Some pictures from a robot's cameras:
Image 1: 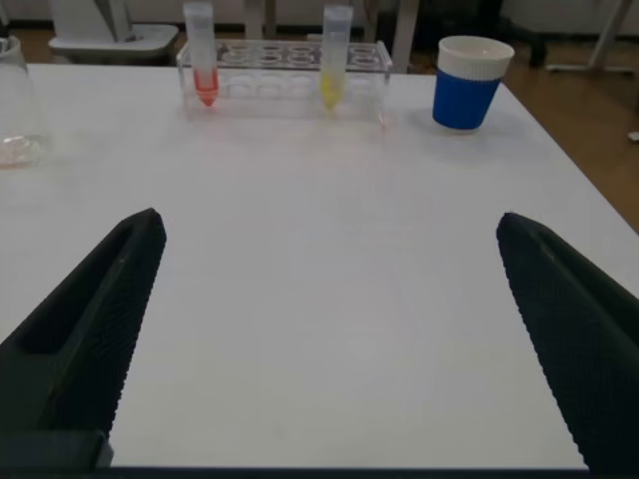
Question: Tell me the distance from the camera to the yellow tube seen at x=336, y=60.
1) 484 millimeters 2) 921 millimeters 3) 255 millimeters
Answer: 1)

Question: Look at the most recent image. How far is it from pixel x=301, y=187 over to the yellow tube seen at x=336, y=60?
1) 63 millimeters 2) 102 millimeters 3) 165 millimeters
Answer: 3)

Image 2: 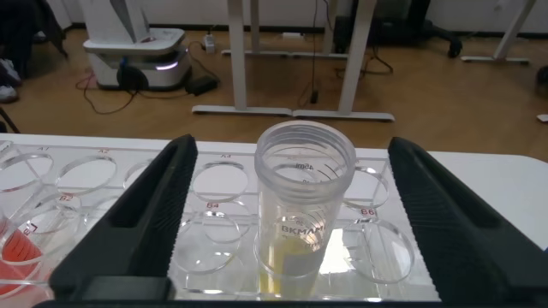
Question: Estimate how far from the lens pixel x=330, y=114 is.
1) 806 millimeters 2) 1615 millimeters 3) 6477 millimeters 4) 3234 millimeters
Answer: 2)

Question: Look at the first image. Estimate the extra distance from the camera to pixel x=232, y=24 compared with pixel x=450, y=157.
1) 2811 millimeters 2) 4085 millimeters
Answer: 1)

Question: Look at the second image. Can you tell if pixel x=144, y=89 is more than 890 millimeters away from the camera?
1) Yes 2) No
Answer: 1)

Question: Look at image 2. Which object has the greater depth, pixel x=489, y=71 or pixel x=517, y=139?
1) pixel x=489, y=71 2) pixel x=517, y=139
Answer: 1)

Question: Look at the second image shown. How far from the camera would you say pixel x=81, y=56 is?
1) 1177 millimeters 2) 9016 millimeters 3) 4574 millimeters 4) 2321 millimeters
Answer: 4)

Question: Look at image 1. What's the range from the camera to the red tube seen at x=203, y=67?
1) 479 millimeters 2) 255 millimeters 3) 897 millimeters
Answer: 1)

